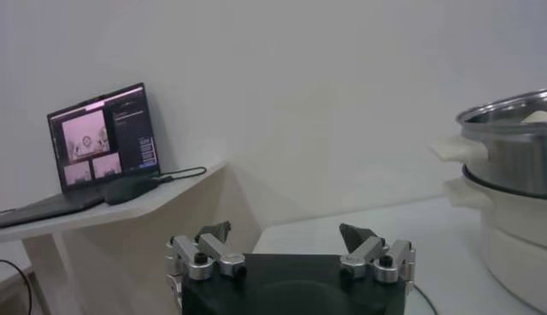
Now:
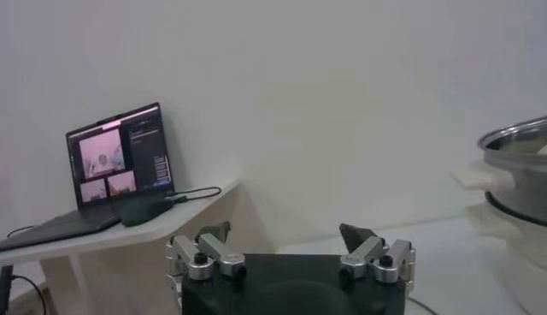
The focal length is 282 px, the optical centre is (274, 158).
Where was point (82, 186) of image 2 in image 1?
[66, 168]
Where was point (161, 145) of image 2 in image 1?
[146, 126]
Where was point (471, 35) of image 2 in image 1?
[456, 16]
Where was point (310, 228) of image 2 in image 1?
[296, 208]
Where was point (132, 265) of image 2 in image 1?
[120, 248]
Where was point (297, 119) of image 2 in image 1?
[283, 100]
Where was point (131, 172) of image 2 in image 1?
[116, 154]
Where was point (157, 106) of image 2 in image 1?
[142, 87]
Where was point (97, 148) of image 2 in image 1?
[80, 130]
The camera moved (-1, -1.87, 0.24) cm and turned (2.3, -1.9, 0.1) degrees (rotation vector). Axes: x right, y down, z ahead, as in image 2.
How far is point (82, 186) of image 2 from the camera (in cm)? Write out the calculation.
In image 1: (66, 168)
Lens distortion: small
Without the rotation = (66, 168) rotated by (-2.3, 1.9, -0.1) degrees = (80, 179)
Parallax in y = 179 - 186 = -7 px, too small to triangulate
Depth: about 85.3 cm
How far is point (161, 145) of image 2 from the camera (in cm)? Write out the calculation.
In image 1: (146, 126)
Lens distortion: small
Without the rotation = (146, 126) rotated by (-2.3, 1.9, -0.1) degrees = (158, 138)
Parallax in y = 138 - 145 = -7 px, too small to triangulate
Depth: about 77.5 cm
